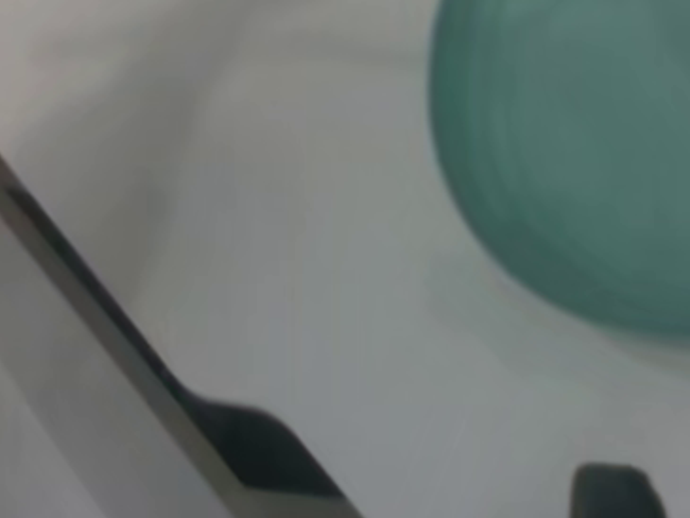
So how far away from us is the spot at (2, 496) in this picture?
104.5 cm
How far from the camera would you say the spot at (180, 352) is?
47.6 cm
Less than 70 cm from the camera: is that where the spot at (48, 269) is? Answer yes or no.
no
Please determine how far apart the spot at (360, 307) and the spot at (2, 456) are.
72.3 cm
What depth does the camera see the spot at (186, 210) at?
49.4 cm
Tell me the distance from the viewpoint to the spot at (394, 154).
43.5 cm
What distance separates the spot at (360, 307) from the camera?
42.7 cm
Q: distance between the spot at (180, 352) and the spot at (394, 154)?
12.3 cm
